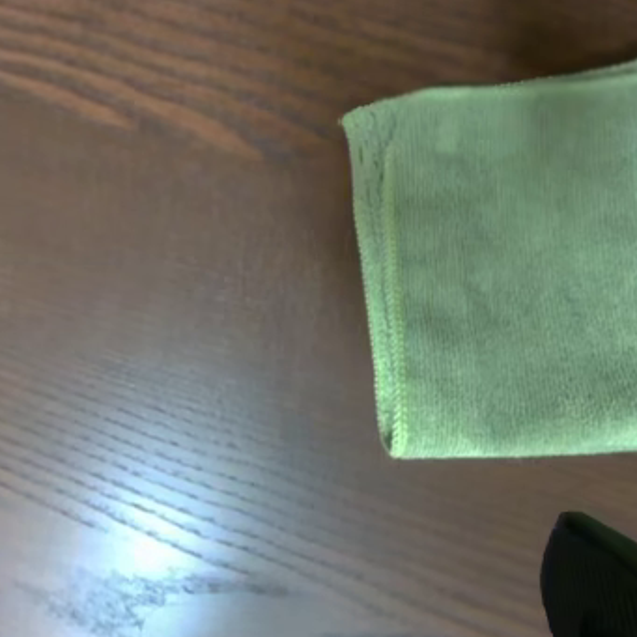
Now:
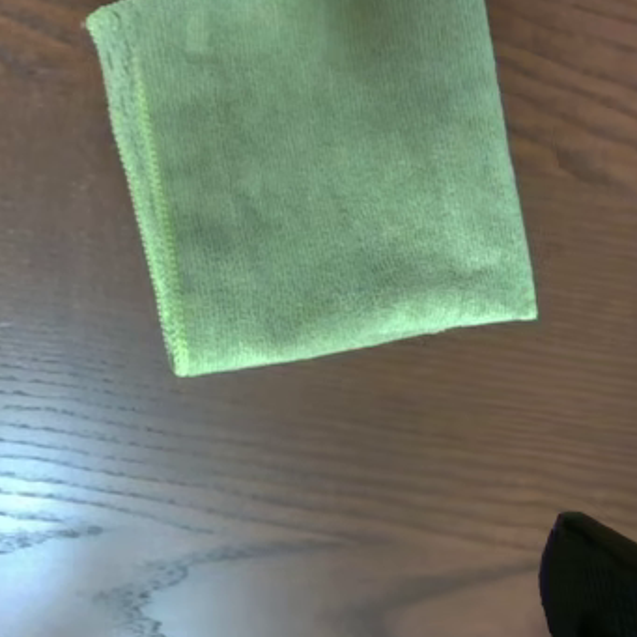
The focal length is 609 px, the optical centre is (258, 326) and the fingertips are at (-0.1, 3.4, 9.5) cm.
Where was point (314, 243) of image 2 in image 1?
[543, 344]
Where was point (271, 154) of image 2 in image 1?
[506, 252]
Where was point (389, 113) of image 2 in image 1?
[636, 221]
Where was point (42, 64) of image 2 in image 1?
[297, 155]
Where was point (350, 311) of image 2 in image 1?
[577, 417]
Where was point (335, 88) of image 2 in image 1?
[579, 193]
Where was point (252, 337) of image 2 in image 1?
[472, 430]
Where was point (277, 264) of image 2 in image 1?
[502, 360]
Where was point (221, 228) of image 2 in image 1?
[450, 319]
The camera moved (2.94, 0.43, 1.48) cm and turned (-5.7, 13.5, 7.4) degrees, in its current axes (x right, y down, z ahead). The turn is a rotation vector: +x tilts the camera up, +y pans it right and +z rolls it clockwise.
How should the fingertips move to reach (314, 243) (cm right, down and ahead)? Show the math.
Match in image 1: (543, 344)
Lens distortion: small
Without the rotation = (543, 344) rotated by (5.7, -13.5, -7.4) degrees = (380, 259)
Disparity in x = 380 - 314 = 66 px
Pixels from centre = 380 - 258 = 122 px
Depth = (focal length * move right - pixels from centre * move ahead) / disparity = (609 * 2.94 - 122 * 1.48) / 66 = (1790.46 - 180.56) / 66 = 1609.9 / 66 = 24.4 cm
Right of the camera = (x - centre x) * depth / focal length = (314 - 258) * 24.4 / 609 = 2.2 cm
Down from the camera = (y - centre y) * depth / focal length = (243 - 326) * 24.4 / 609 = -3.3 cm
From the fingertips = (right, down, depth) - fingertips = (2.2, -3.3, 24.4) - (-0.1, 3.4, 9.5) = (2.3, -6.7, 14.9) cm
Between the fingers? no
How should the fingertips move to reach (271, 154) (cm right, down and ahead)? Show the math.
Match in image 1: (506, 252)
Lens distortion: small
Without the rotation = (506, 252) rotated by (5.7, -13.5, -7.4) degrees = (339, 175)
Disparity in x = 339 - 271 = 68 px
Pixels from centre = 339 - 258 = 81 px
Depth = (focal length * move right - pixels from centre * move ahead) / disparity = (609 * 2.94 - 81 * 1.48) / 68 = (1790.46 - 119.88) / 68 = 1670.58 / 68 = 24.6 cm
Right of the camera = (x - centre x) * depth / focal length = (271 - 258) * 24.6 / 609 = 0.5 cm
Down from the camera = (y - centre y) * depth / focal length = (154 - 326) * 24.6 / 609 = -6.9 cm
From the fingertips = (right, down, depth) - fingertips = (0.5, -6.9, 24.6) - (-0.1, 3.4, 9.5) = (0.6, -10.3, 15.1) cm
Between the fingers? no
